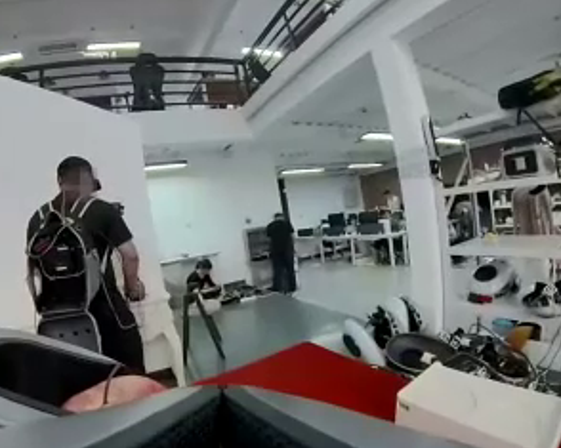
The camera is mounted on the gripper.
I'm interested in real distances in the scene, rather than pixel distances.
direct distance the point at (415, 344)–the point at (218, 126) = 11.3 feet.
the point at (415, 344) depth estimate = 6.0 feet.
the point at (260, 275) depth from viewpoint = 17.1 feet.
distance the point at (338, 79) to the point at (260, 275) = 11.6 feet.
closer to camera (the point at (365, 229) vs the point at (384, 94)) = The point at (384, 94).
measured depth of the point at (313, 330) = 9.1 feet.
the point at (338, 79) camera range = 9.0 feet.
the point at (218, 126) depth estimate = 12.7 feet.
